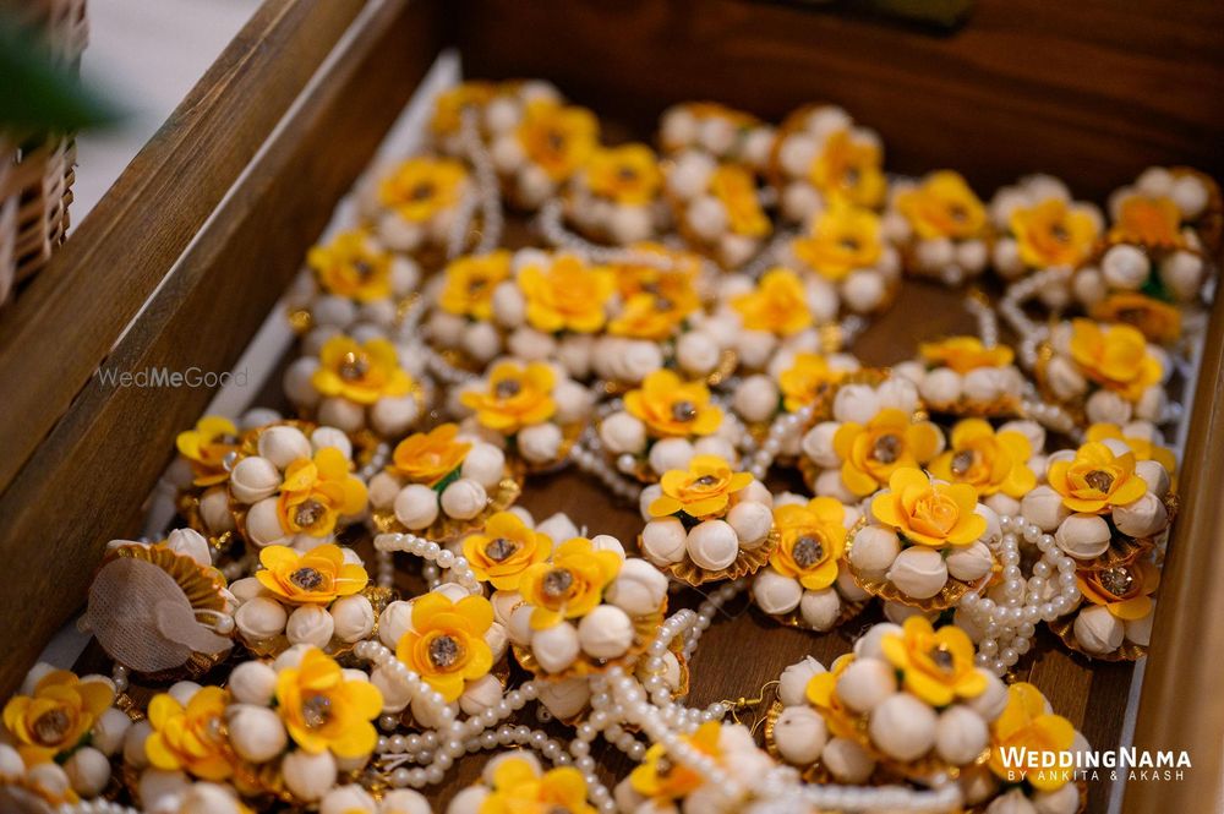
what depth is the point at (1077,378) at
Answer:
0.561 m
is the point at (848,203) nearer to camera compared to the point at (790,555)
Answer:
no
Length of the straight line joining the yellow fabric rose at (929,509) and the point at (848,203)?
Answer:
0.161 m
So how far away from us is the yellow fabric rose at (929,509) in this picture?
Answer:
0.494 m
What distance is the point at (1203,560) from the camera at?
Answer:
0.473 m
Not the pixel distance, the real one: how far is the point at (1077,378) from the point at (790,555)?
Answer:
0.117 m
